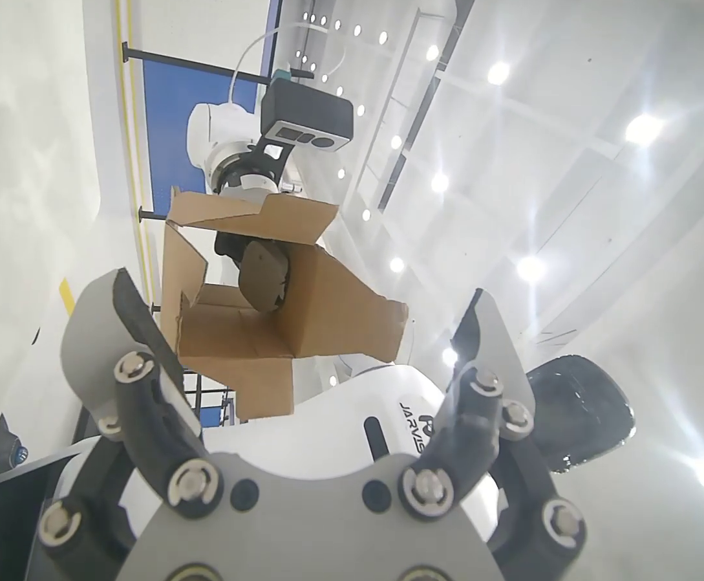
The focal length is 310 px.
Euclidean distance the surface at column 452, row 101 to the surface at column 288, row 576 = 592.5cm
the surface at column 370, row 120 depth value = 629.4cm
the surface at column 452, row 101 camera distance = 488.3cm
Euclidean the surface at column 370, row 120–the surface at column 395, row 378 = 683.2cm
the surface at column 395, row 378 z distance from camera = 53.1cm
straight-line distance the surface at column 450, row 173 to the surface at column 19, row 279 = 548.3cm
